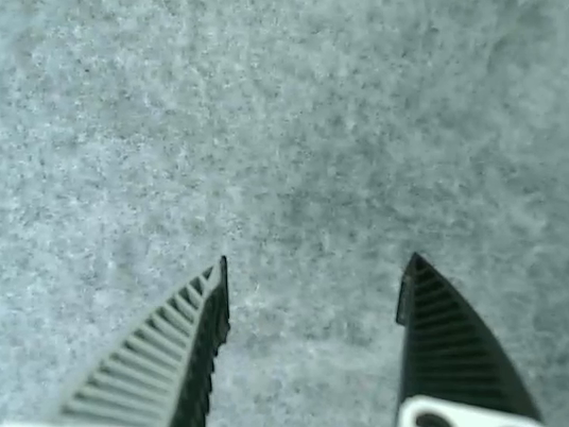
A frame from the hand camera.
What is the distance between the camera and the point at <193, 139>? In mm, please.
approx. 154 millimeters
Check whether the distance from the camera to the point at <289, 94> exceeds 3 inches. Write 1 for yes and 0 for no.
1
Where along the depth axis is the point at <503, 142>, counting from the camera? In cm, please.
approx. 14.9 centimeters
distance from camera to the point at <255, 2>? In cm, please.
approx. 14.7 centimeters
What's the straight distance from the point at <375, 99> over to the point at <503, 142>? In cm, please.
approx. 4.2 centimeters
